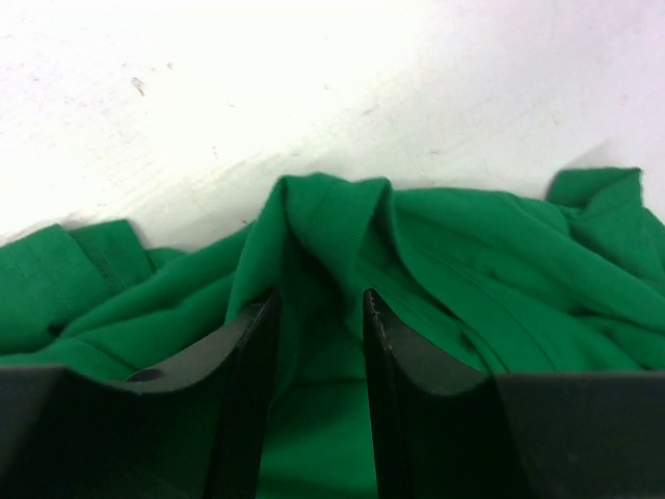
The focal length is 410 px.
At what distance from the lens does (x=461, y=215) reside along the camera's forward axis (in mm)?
172

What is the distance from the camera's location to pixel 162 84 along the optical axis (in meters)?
0.163

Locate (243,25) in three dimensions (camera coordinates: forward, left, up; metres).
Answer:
(0.165, 0.039, 0.093)

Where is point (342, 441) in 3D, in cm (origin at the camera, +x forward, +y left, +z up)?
(16.7, -0.1, -7.8)

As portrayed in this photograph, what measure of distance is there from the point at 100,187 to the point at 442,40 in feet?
0.527

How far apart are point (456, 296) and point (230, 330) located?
0.113m

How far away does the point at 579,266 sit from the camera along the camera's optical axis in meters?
0.174

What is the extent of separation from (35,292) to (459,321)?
16.6 centimetres

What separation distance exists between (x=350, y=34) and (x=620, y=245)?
0.504 feet

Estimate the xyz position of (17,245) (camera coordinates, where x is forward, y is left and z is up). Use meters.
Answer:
(0.142, 0.114, 0.002)

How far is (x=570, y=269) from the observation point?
175mm

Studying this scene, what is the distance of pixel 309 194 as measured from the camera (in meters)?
0.135

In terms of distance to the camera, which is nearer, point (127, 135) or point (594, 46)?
point (127, 135)

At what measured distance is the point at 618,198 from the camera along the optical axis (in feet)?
0.598

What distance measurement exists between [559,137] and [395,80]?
89 millimetres

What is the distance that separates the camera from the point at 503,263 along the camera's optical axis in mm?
181

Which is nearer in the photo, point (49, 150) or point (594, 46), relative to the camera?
point (49, 150)

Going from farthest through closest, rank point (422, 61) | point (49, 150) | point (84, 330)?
point (422, 61)
point (49, 150)
point (84, 330)

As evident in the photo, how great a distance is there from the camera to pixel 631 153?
209mm

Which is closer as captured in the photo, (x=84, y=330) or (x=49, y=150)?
(x=84, y=330)

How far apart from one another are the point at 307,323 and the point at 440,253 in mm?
67

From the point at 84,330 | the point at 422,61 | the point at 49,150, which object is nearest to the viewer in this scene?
the point at 84,330

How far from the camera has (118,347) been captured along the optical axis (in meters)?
0.129
